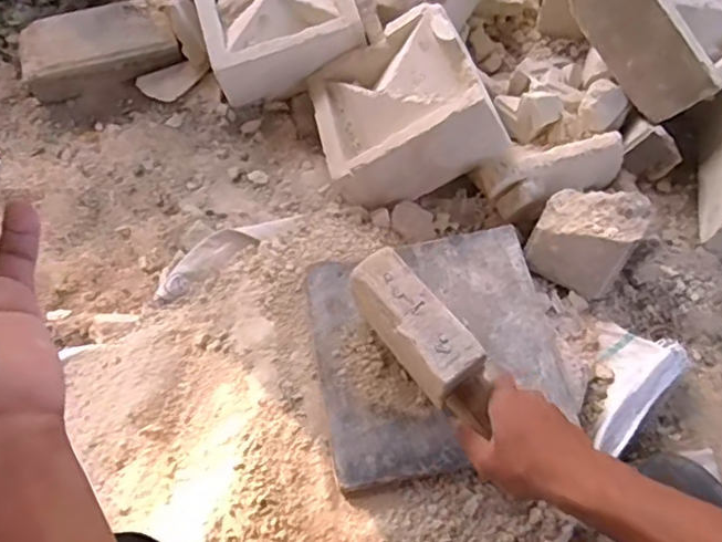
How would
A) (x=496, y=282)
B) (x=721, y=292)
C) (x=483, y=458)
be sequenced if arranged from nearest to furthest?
(x=483, y=458) → (x=496, y=282) → (x=721, y=292)

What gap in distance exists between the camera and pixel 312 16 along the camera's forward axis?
2.830 feet

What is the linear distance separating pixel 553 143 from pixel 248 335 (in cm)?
45.3

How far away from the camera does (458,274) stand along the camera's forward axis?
0.718 m

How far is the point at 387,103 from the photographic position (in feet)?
2.592

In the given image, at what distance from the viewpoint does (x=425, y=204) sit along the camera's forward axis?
0.842m

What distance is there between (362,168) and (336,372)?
245 mm

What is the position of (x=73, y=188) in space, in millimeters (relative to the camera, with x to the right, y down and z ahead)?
(-376, -108, 855)

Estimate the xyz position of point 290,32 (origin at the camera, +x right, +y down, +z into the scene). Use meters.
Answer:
(-0.094, -0.316, 0.867)

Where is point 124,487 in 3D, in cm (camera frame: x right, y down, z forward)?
(-23.0, 21.0, 63.6)

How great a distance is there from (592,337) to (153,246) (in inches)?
21.27

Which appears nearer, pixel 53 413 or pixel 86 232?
pixel 53 413

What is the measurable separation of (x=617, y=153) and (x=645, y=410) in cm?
30.7

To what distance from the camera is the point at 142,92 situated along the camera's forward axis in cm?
91.6

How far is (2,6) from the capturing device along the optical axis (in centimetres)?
98.7

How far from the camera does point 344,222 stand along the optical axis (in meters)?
0.793

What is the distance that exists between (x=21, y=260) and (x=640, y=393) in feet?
2.001

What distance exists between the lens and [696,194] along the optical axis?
0.842m

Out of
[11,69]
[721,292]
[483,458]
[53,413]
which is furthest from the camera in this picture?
[11,69]

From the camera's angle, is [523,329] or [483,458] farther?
[523,329]

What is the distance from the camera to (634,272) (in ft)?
2.621

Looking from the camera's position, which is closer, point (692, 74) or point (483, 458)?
point (483, 458)

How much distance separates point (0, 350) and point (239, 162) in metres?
0.647
